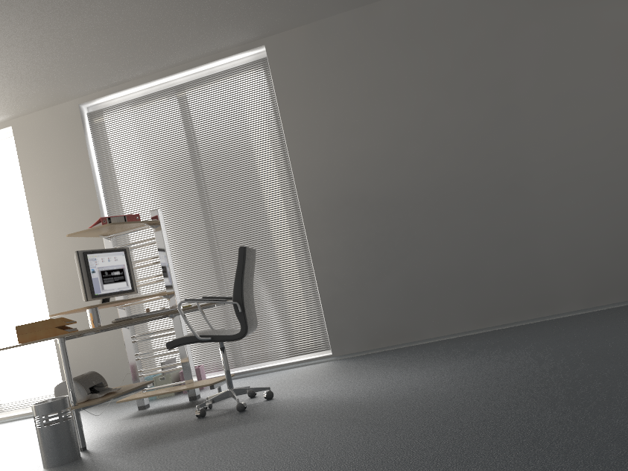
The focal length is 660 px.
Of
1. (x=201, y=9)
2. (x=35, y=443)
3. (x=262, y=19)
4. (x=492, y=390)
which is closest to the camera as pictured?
(x=492, y=390)

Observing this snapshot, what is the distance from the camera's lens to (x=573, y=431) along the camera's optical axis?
2.29 meters

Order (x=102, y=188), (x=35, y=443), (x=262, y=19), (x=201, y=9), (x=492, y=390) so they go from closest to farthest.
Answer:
(x=492, y=390)
(x=35, y=443)
(x=201, y=9)
(x=262, y=19)
(x=102, y=188)

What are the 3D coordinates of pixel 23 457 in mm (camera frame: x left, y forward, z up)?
(1903, 4374, -1459)

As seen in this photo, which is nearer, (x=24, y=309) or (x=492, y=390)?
(x=492, y=390)

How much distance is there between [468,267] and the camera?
18.2ft

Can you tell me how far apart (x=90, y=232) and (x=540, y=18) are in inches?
157

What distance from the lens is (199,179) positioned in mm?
6334

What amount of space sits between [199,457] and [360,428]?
32.0 inches

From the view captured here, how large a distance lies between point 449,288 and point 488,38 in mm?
2125

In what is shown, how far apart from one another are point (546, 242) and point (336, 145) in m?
1.98

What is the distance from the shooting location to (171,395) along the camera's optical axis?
5929 mm

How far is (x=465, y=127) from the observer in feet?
18.3

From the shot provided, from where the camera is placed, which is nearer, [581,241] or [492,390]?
[492,390]

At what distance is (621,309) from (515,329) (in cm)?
81

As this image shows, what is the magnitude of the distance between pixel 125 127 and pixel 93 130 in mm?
356

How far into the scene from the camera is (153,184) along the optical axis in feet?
21.2

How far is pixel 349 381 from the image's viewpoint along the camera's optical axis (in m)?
4.47

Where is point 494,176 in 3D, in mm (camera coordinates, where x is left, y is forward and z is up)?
(-1513, 5504, 497)

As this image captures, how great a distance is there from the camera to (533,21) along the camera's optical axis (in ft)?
17.8

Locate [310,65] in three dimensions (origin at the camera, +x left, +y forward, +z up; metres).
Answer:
(0.03, 5.96, 1.52)

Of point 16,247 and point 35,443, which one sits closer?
point 35,443

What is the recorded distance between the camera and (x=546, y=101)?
17.7 ft
